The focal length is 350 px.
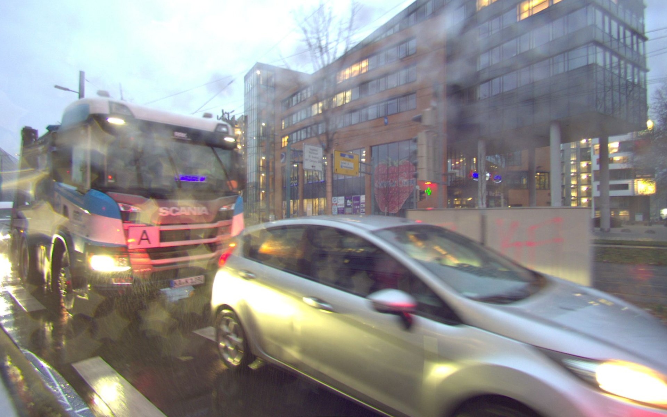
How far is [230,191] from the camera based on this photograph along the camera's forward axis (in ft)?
18.3

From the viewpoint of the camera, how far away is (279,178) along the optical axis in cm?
6307

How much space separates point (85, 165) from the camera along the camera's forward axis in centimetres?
455

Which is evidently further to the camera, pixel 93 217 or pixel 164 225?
pixel 164 225

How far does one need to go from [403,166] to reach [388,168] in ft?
7.07

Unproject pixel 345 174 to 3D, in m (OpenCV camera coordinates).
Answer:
(1.63, -2.97, 32.38)

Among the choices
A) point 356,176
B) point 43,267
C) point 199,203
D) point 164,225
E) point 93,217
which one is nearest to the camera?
point 93,217

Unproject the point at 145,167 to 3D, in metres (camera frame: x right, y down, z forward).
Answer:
(-3.45, -0.73, 6.52)

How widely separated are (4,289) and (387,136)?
39.3m

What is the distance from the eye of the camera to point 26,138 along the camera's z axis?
7.40 m

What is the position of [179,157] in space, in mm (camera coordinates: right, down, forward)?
(-2778, -907, 6463)

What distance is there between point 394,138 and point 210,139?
38042mm

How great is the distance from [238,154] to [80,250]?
2.86m

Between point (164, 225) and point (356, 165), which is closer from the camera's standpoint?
point (164, 225)

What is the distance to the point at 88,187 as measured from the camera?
4.52 m

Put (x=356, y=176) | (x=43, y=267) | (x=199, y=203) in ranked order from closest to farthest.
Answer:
1. (x=199, y=203)
2. (x=43, y=267)
3. (x=356, y=176)

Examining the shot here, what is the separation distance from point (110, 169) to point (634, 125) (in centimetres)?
4277

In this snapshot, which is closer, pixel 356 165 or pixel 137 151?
pixel 137 151

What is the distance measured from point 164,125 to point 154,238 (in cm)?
158

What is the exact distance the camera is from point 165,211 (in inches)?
189

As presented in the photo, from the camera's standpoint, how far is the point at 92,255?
446 centimetres

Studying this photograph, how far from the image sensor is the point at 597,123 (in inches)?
1272

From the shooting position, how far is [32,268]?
6.90 m
